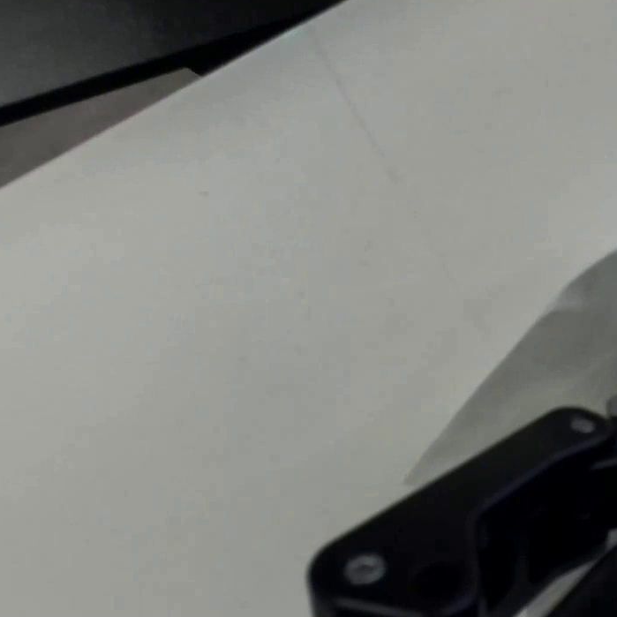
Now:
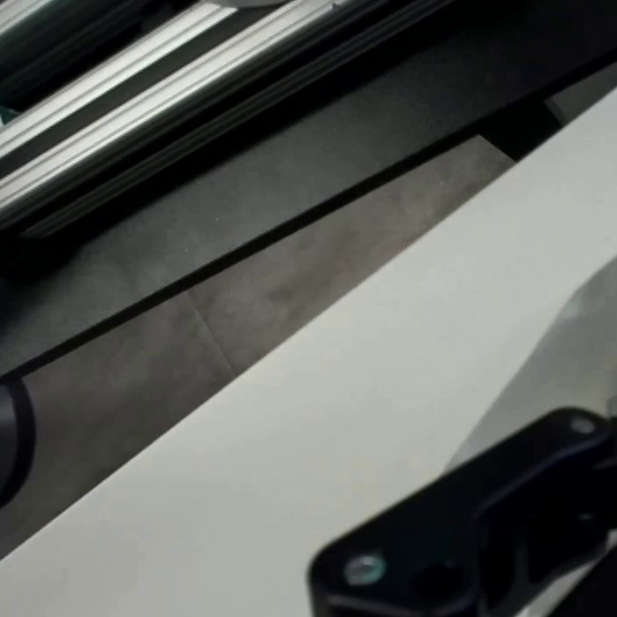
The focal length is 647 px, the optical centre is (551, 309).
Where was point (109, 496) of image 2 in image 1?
out of view
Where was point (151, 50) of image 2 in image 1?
out of view
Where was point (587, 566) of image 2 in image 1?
on the gripper
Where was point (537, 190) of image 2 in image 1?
[71, 202]
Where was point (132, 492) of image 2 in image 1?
out of view
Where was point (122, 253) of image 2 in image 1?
out of view
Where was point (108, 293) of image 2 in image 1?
out of view
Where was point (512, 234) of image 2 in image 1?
[35, 250]
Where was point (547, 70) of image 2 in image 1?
[196, 37]
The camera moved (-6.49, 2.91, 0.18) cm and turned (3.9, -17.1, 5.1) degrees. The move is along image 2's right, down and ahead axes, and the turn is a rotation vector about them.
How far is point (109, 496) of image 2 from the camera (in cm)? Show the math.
Match in image 1: out of view, so can't triangulate
Estimated depth ≈ 23.0 cm
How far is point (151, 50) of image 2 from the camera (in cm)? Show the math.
Match in image 1: out of view, so can't triangulate
Estimated depth ≈ 30.6 cm
